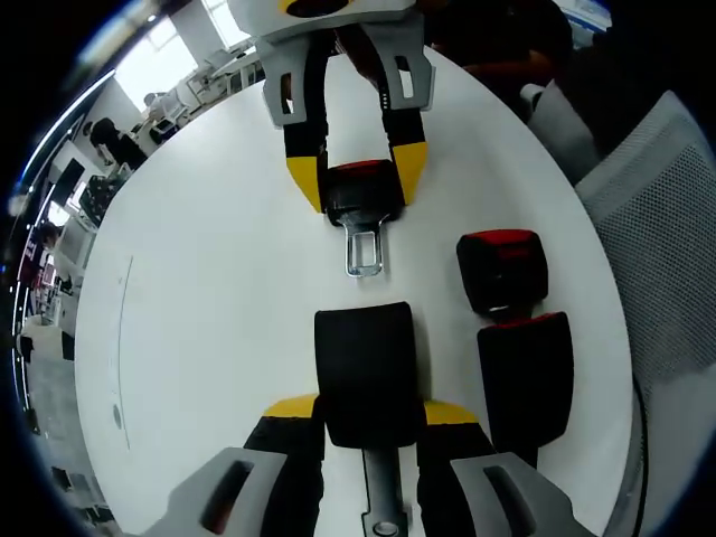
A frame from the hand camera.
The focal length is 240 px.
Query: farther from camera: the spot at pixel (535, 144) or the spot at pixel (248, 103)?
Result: the spot at pixel (248, 103)
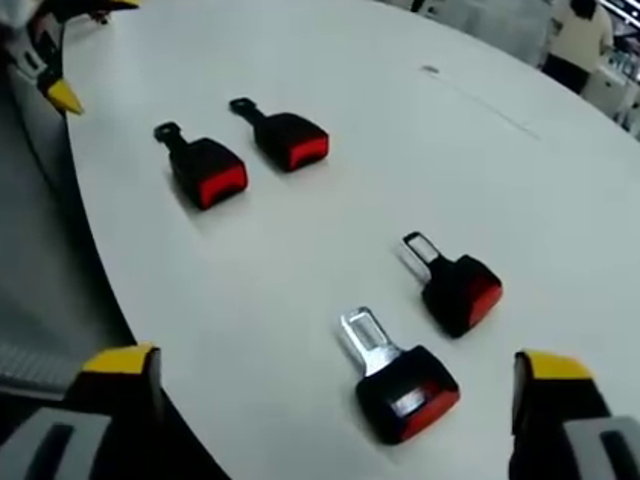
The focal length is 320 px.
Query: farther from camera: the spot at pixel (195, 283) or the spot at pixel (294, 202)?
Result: the spot at pixel (294, 202)
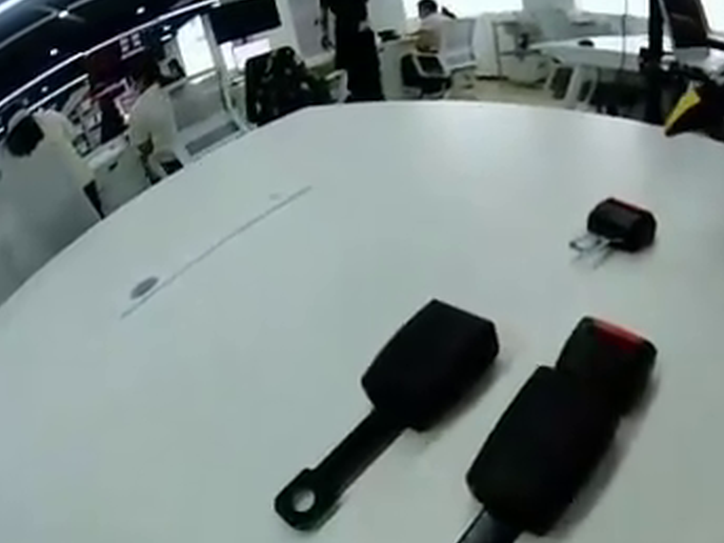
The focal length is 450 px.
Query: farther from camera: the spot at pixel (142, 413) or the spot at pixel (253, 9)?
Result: the spot at pixel (253, 9)
